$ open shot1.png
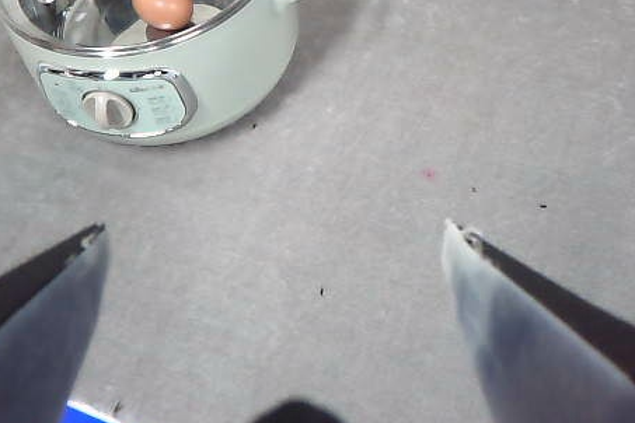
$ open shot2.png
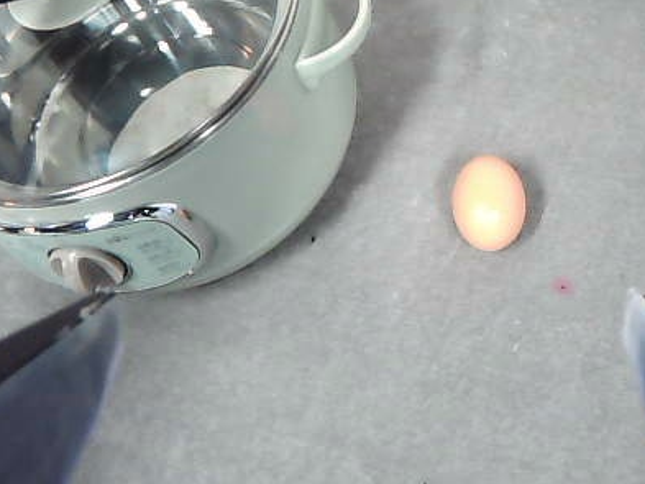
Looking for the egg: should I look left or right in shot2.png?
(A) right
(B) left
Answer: A
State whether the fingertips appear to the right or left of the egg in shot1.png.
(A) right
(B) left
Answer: A
